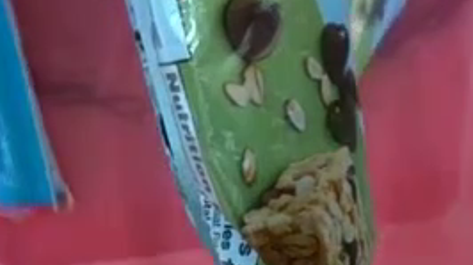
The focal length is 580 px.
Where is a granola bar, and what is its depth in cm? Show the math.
Pixel: (269, 153)
Opposite edges: (176, 177), (360, 141)
Size in pixels = sqrt((360 - 176)^2 + (177 - 141)^2) = 187 px
Real size ≈ 2.6 cm
Distance = focal length * real size / size in pixels = 580 * 2.6 / 187 = 8.1 cm
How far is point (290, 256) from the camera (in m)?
0.081
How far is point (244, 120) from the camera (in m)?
0.076
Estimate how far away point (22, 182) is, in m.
0.234
